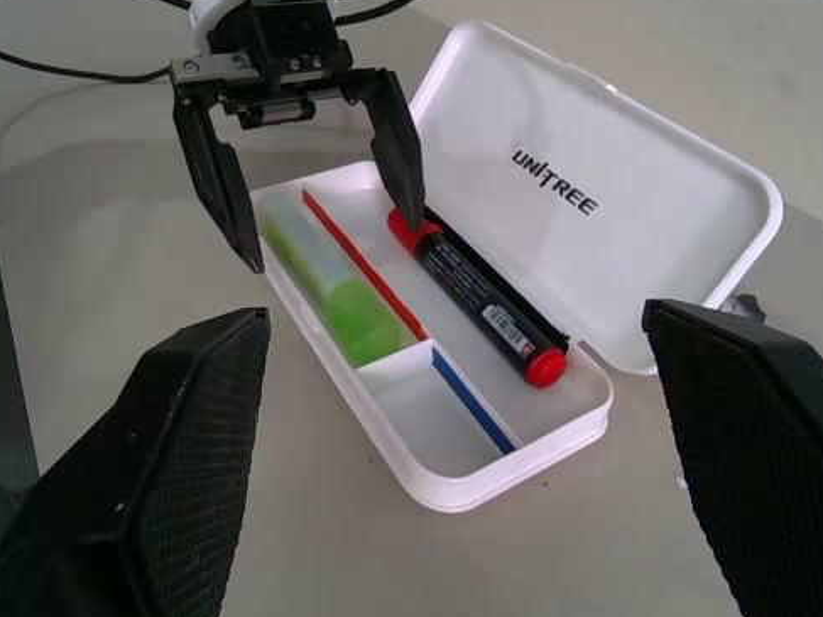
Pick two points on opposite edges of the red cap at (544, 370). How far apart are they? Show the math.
True size ≈ 1.8 cm
Opposite edges: (531, 384), (562, 353)
Apparent size = √((562 - 531)² + (384 - 353)²) = 44 px
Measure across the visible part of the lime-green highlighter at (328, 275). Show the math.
True size ≈ 2.5 cm
Opposite edges: (305, 292), (348, 262)
Apparent size = √((348 - 305)² + (292 - 262)²) = 52 px
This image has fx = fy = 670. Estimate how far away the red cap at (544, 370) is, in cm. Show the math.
Distance = focal length · true size / apparent size = 670 · 1.8 / 44 = 27.4 cm
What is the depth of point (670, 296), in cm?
26.3
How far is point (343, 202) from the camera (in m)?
0.375
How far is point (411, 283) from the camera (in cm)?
32.5
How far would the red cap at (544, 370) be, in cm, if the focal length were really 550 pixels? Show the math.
Distance = focal length · true size / apparent size = 550 · 1.8 / 44 = 22.5 cm
